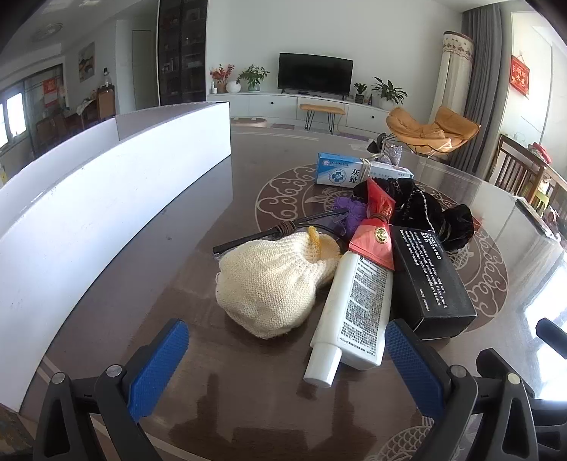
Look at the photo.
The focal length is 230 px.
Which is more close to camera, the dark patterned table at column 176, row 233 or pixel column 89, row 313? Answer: Pixel column 89, row 313.
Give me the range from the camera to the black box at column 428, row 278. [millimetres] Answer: 146 millimetres.
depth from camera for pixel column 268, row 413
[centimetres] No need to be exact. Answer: 10 centimetres.
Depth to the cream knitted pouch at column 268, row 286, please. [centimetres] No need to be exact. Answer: 13 centimetres.
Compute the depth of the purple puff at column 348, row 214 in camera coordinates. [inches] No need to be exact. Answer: 9 inches.
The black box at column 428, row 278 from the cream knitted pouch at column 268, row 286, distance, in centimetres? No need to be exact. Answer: 12 centimetres.
